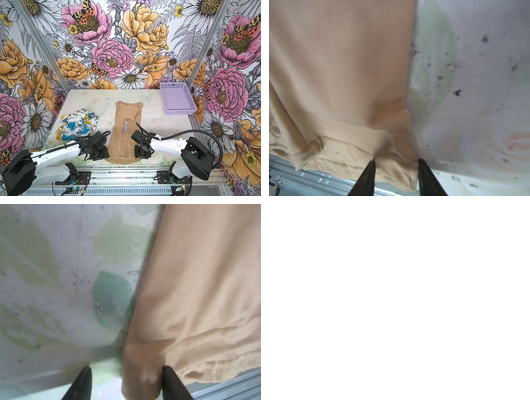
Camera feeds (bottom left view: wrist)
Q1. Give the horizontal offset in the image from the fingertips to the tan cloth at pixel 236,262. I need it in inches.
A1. right: 2 inches

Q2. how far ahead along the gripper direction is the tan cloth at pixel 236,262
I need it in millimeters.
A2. about 19 millimeters

